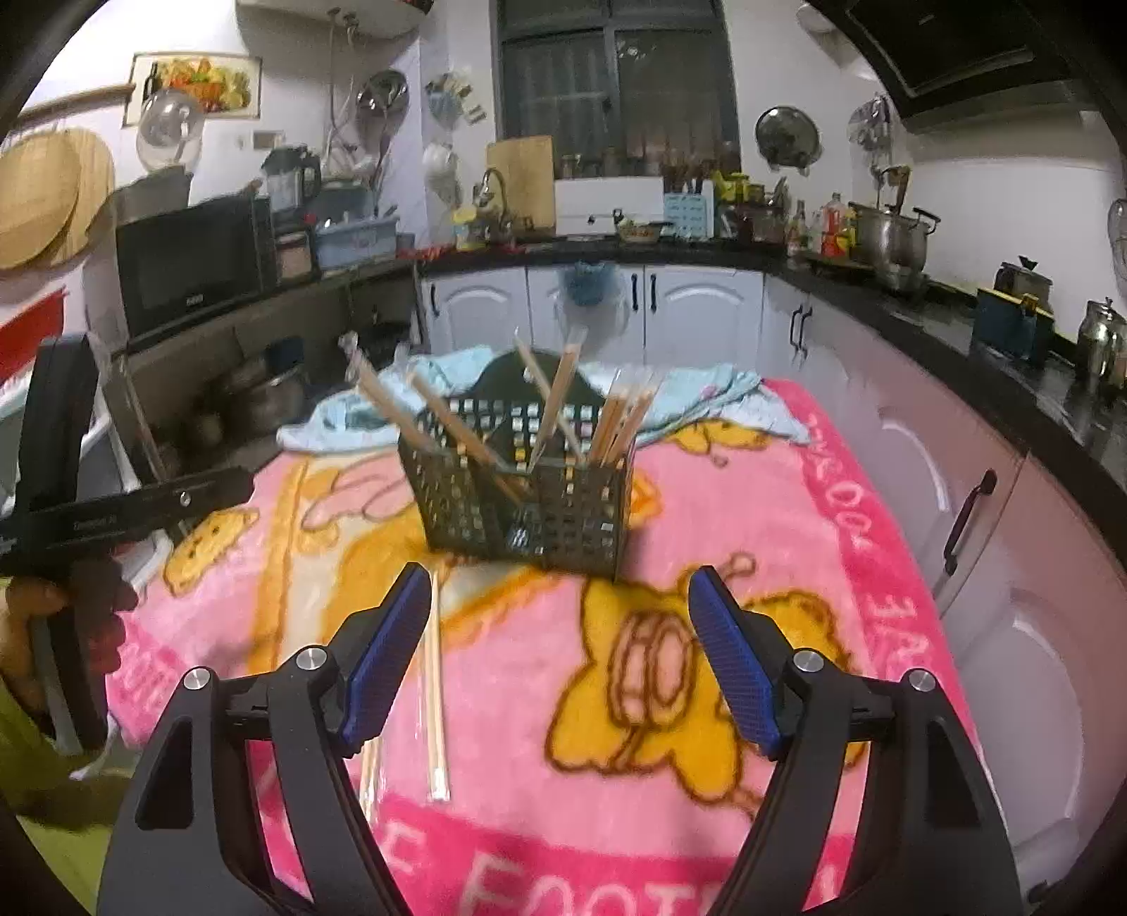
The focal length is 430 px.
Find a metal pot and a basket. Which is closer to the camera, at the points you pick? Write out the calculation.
Metal pot: at (889, 239), depth ≈ 74.3 cm
Basket: at (569, 523), depth ≈ 31.7 cm
Comparison: 31.7 < 74.3
Closer to the camera: basket
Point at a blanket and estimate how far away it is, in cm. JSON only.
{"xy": [604, 790], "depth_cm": 18.9}
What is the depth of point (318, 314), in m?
1.444
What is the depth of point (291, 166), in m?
0.836
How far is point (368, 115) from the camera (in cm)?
130.0
